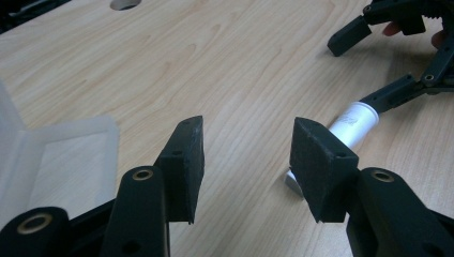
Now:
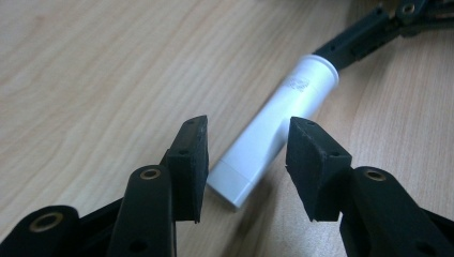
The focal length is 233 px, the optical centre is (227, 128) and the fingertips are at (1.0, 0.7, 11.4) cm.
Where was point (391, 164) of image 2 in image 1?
[417, 182]
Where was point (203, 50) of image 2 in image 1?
[279, 92]
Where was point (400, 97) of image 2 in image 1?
[428, 136]
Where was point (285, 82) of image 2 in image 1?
[339, 119]
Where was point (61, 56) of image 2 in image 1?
[183, 89]
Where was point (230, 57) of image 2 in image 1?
[298, 98]
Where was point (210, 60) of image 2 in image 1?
[284, 99]
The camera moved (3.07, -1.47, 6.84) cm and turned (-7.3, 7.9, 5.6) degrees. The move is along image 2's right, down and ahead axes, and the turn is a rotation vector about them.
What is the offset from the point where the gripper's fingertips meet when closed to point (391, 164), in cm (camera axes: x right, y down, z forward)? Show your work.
Same point in image 1: (417, 182)
Lens distortion: small
Without the rotation = (417, 182) rotated by (7.3, -7.9, -5.6) degrees = (369, 133)
Disparity in y = 133 - 164 = -31 px
Pixels from centre = 133 - 128 = 5 px
Depth = (focal length * move down - pixels from centre * move ahead) / disparity = (233 * (-1.47) - 5 * 6.84) / (-31) = (-342.51 - 34.2) / (-31) = -376.71 / (-31) = 12.2 cm
Right of the camera = (x - centre x) * depth / focal length = (391 - 227) * 12.2 / 233 = 8.6 cm
Down from the camera = (y - centre y) * depth / focal length = (164 - 128) * 12.2 / 233 = 1.9 cm
Offset = (right, down, depth) - fingertips = (8.6, 1.9, 12.2) - (1.0, 0.7, 11.4) = (7.6, 1.2, 0.8) cm
Is that point where the fingertips would close? no
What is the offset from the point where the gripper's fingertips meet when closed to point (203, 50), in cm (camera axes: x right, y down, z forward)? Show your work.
Same point in image 1: (279, 92)
Lens distortion: small
Without the rotation = (279, 92) rotated by (7.3, -7.9, -5.6) degrees = (242, 58)
Disparity in x = 242 - 203 = 39 px
Pixels from centre = 242 - 227 = 15 px
Depth = (focal length * move right - pixels from centre * move ahead) / disparity = (233 * 3.07 - 15 * 6.84) / 39 = (715.31 - 102.6) / 39 = 612.71 / 39 = 15.7 cm
Right of the camera = (x - centre x) * depth / focal length = (203 - 227) * 15.7 / 233 = -1.6 cm
Down from the camera = (y - centre y) * depth / focal length = (50 - 128) * 15.7 / 233 = -5.3 cm
Offset = (right, down, depth) - fingertips = (-1.6, -5.3, 15.7) - (1.0, 0.7, 11.4) = (-2.6, -6.0, 4.3) cm
Is that point where the fingertips would close? no
